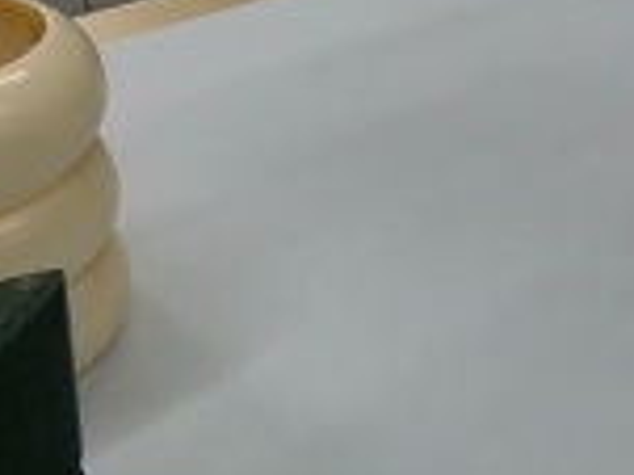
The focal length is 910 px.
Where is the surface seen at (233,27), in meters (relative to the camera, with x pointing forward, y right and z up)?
(0.535, -0.048, 0.122)

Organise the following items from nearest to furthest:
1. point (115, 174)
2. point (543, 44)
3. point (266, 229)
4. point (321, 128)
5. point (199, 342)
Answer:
point (115, 174), point (199, 342), point (266, 229), point (321, 128), point (543, 44)

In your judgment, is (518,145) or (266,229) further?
(518,145)

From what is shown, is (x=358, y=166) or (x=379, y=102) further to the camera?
(x=379, y=102)

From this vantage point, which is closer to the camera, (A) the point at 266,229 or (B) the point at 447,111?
(A) the point at 266,229

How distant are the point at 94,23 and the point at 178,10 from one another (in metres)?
0.053

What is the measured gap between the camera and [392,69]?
49.1cm

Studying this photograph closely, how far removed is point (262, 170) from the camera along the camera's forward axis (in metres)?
0.393

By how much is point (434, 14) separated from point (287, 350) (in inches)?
13.23

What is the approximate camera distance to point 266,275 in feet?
1.073

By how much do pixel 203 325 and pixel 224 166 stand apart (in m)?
0.110

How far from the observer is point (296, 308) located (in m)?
0.310

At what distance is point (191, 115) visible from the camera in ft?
1.430

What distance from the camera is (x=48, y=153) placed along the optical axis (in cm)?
23.2

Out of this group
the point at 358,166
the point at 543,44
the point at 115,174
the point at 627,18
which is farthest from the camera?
the point at 627,18

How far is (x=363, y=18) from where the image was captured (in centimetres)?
55.7

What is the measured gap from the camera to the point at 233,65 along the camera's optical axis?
490mm

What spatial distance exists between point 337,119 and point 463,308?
0.499 ft

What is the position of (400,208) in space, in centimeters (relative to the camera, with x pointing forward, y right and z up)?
(36.9, 3.4, 1.2)

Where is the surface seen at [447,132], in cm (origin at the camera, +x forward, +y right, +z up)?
(43.0, 6.2, 4.9)

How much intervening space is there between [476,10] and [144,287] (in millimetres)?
346

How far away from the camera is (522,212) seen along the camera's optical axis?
37.0 centimetres

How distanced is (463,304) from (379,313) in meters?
0.030
